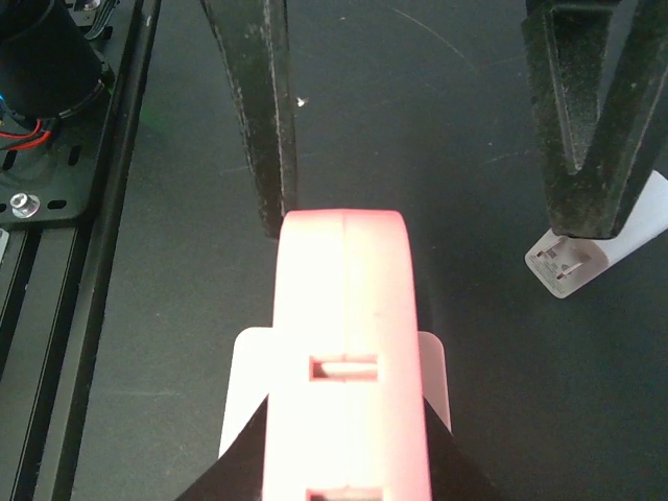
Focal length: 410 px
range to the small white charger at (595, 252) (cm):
17.0
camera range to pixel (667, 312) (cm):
20.4
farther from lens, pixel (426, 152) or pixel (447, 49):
pixel (447, 49)
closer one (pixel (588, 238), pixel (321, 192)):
pixel (588, 238)
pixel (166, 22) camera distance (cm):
31.6
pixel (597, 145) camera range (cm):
8.1
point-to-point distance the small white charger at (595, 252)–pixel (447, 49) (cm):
19.0
